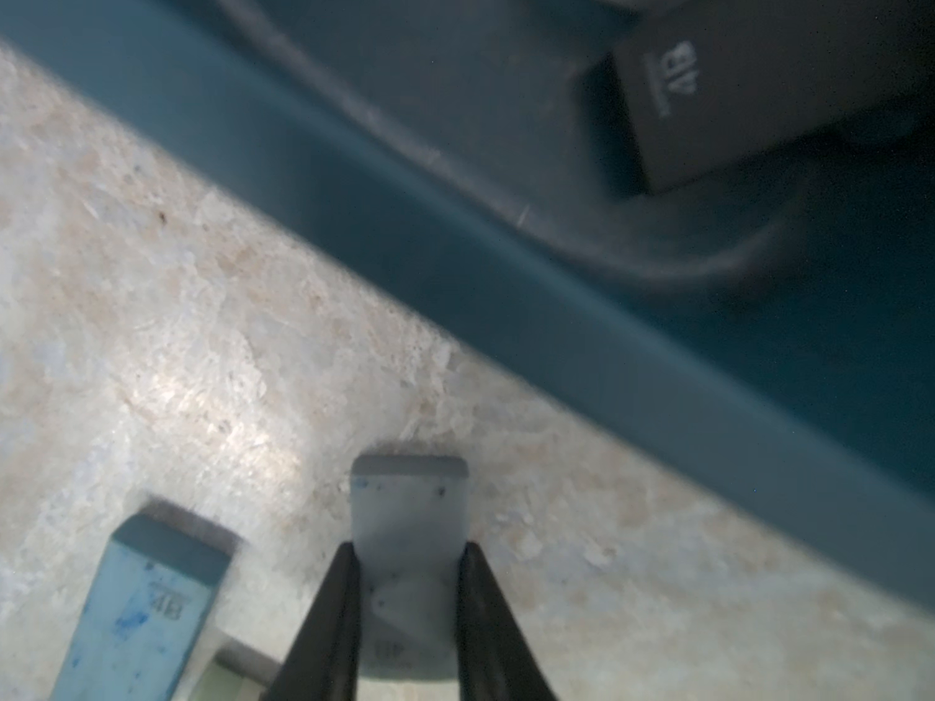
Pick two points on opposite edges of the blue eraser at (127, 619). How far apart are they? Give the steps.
Physical size ≈ 2.4 cm
Edges: (86, 603), (192, 646)
Size in the image = √((192 − 86)² + (646 − 603)²) = 114 px
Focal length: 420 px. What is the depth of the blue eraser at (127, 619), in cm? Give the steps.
Distance from the camera = focal length × physical size ÷ size in the image = 420 × 2.4 ÷ 114 = 8.8 cm
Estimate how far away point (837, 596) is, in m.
0.098
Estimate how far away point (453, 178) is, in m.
0.079
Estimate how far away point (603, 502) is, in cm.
9.5
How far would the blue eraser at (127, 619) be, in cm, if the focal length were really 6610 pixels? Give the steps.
Distance from the camera = focal length × physical size ÷ size in the image = 6610 × 2.4 ÷ 114 = 139.2 cm
